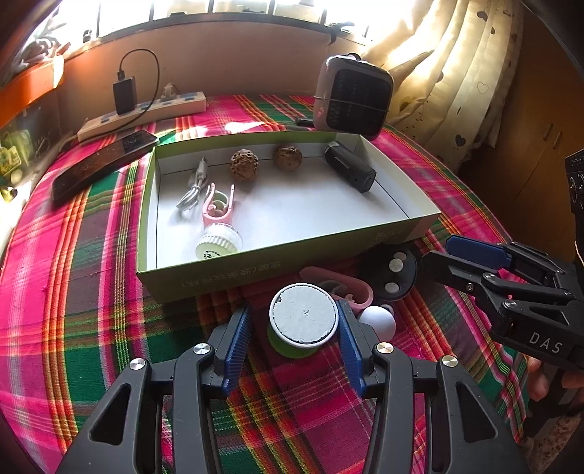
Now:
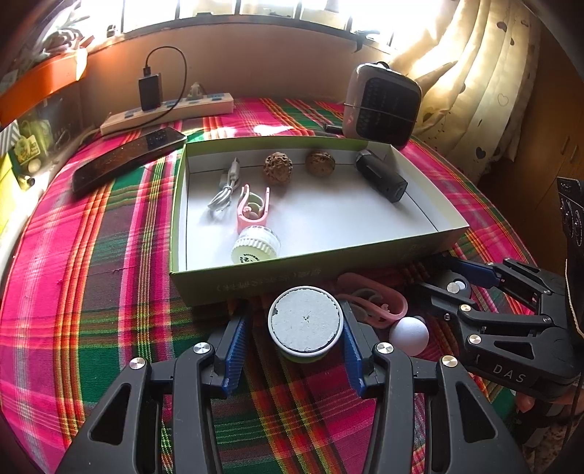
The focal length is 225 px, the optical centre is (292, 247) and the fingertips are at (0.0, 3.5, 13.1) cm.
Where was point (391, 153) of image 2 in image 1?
[360, 144]
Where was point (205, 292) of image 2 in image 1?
[172, 289]
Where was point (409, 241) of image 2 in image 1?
[374, 230]
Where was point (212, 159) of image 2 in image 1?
[181, 160]
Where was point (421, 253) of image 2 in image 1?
[389, 241]
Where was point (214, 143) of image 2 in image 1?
[183, 144]
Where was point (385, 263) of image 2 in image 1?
[348, 253]
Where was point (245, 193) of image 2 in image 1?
[210, 191]
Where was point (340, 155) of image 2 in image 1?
[308, 148]
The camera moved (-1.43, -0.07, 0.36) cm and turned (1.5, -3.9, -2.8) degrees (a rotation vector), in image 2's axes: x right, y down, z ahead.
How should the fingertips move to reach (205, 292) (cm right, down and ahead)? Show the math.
Match in image 1: (172, 289)
Lens distortion: too large to triangulate
Depth by eye ≈ 11.1 cm
Right of the camera ≈ -4.6 cm
Down from the camera ≈ 2.4 cm
Offset = (right, down, depth) - fingertips = (-4.6, 2.4, 11.1) - (0.0, 3.5, 13.1) = (-4.6, -1.1, -2.0) cm
Would the fingertips close on that exact spot? maybe
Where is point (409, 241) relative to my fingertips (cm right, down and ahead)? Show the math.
Match in image 1: (374, 230)
Lens distortion: too large to triangulate
Depth by eye ≈ 13.7 cm
Right of the camera ≈ 7.9 cm
Down from the camera ≈ -0.4 cm
Offset = (right, down, depth) - fingertips = (7.9, -0.4, 13.7) - (0.0, 3.5, 13.1) = (7.9, -3.9, 0.6) cm
Would the fingertips close on that exact spot? no
